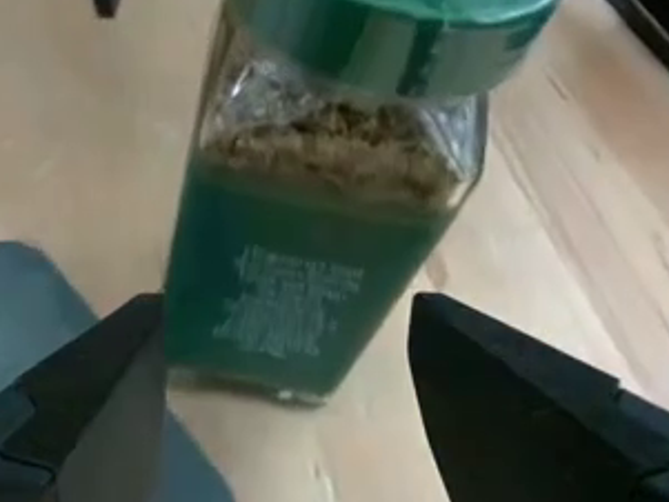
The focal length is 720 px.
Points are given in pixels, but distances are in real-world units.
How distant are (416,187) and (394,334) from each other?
9.1 centimetres

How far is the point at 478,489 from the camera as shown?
85 mm

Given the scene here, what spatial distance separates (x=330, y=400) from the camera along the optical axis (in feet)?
0.543

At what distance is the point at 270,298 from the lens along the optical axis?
11.8 cm

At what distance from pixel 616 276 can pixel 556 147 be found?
0.160 feet

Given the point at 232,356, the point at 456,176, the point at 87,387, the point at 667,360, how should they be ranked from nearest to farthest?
the point at 87,387, the point at 456,176, the point at 232,356, the point at 667,360

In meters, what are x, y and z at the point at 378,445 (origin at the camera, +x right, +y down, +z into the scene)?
(0.009, 0.042, 0.163)

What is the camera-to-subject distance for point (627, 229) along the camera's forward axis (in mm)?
231

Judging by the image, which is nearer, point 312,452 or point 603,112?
point 312,452

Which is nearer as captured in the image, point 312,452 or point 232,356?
point 232,356

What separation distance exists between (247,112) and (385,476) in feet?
0.320

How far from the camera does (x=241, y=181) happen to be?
9.6 centimetres

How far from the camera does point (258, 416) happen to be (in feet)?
0.516

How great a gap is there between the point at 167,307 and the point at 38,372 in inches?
2.23

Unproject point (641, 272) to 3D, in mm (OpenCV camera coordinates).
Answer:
(85, 5, 222)

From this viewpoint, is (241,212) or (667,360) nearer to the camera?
(241,212)

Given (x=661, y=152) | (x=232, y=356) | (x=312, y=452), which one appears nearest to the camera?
(x=232, y=356)

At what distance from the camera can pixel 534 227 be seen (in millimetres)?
219

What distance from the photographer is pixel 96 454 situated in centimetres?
6.6

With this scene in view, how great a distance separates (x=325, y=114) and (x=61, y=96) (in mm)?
132

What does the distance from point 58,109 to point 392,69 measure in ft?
0.458

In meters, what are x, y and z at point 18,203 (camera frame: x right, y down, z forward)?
(-0.077, -0.011, 0.167)

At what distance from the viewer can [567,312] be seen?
0.204 m
